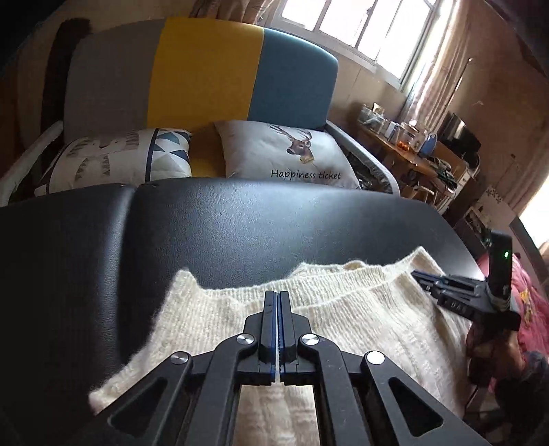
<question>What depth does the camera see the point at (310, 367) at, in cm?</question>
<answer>7.1 cm</answer>
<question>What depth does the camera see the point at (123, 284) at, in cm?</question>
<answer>17.0 cm</answer>
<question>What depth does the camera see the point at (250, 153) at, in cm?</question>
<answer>60.4 cm</answer>
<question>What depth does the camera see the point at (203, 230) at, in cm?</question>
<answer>24.5 cm</answer>
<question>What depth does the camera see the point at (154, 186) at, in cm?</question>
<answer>27.3 cm</answer>
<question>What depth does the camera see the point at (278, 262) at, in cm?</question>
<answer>24.6 cm</answer>
